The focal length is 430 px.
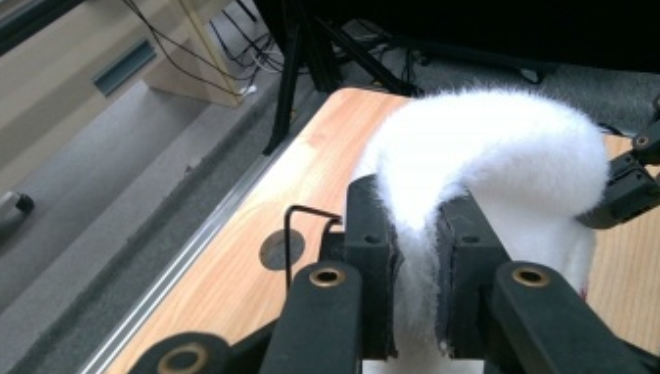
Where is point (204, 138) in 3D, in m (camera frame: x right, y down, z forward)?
(-0.464, -0.183, 1.623)

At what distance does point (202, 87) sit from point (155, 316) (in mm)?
1403

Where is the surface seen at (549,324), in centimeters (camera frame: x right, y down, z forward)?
(3.1, 1.9, 5.7)

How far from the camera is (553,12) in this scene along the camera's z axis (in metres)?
1.114

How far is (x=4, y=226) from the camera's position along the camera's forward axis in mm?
1618

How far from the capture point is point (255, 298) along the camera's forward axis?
0.416 metres

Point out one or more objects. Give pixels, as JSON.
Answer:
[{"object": "white fuzzy cloth", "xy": [494, 147]}]

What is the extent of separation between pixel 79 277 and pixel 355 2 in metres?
1.306

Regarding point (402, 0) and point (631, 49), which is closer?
point (631, 49)

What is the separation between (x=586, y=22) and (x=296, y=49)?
84.3 centimetres

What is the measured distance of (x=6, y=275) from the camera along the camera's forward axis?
1449 millimetres

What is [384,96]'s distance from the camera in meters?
0.554

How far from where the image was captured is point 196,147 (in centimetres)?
159.6

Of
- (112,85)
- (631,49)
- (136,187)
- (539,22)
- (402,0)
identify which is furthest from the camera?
(136,187)

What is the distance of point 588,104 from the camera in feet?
4.025

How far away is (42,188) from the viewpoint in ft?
5.576

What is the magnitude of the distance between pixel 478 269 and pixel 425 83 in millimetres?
1502

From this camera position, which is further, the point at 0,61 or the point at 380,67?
the point at 380,67
